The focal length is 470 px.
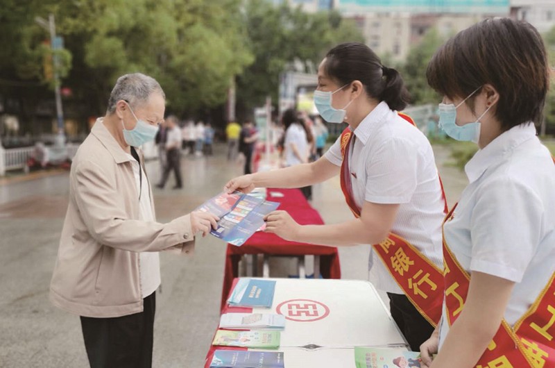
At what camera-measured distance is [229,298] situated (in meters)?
1.97

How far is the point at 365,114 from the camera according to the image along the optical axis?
5.98 feet

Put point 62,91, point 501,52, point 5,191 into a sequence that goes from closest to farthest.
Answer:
point 501,52 → point 5,191 → point 62,91

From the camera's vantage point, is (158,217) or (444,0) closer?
(158,217)

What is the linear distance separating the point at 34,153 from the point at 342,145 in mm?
13989

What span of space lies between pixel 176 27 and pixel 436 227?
17678 mm

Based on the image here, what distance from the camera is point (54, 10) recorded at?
9.68m

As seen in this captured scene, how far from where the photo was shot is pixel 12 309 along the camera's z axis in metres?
4.03

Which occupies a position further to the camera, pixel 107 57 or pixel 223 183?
pixel 107 57

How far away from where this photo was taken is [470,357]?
105 centimetres

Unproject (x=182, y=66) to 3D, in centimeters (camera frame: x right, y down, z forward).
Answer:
(-394, -486, 1952)

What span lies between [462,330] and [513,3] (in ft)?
135

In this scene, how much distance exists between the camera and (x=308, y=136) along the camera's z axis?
8.66m

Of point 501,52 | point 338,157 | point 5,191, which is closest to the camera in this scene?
point 501,52

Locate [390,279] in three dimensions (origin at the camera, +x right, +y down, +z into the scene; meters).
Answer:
(0.44, 0.37, 1.82)

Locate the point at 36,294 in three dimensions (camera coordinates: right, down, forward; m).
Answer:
(-2.22, 1.02, 4.36)

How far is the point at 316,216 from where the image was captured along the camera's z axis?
3.76 m

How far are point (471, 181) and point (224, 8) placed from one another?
25.7 m

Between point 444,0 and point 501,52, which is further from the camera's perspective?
point 444,0

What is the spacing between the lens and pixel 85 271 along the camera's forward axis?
192cm

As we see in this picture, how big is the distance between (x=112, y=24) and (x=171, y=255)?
9399mm

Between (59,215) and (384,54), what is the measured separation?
31988mm

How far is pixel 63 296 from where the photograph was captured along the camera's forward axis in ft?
6.39
